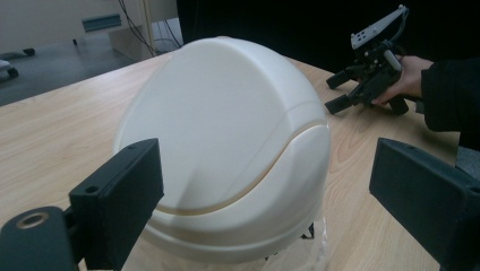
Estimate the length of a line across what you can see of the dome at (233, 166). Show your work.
Physical size ≈ 12.4 cm
Edge pixels: (184, 47), (269, 253)
Size in the image = √((269 − 184)² + (253 − 47)²) = 223 px
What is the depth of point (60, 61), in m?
1.744
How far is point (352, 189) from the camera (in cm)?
31.9
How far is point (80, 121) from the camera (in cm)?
37.8
